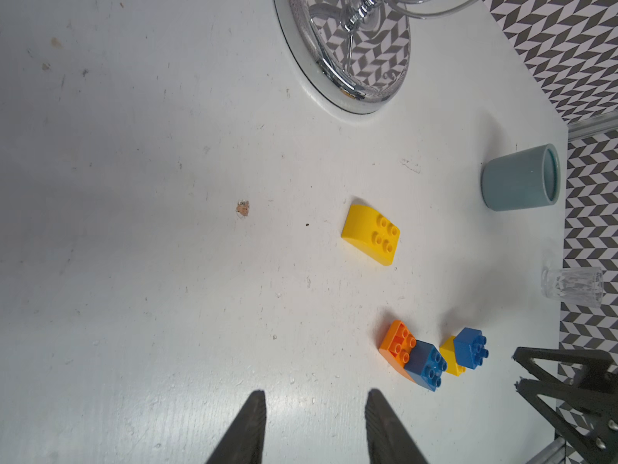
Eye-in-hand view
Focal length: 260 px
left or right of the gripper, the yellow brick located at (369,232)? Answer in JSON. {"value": "right"}
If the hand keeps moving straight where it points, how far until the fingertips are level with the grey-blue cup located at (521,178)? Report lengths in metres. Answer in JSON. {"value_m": 0.291}
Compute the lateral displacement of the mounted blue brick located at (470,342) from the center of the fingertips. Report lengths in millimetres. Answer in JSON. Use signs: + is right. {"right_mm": 201}
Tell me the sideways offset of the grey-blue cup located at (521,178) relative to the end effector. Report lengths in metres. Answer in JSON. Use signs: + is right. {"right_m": 0.299}
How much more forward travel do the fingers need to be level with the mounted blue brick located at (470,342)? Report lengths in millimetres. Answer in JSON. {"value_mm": 165}
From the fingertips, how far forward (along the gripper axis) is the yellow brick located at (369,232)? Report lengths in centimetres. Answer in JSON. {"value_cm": 15.5}
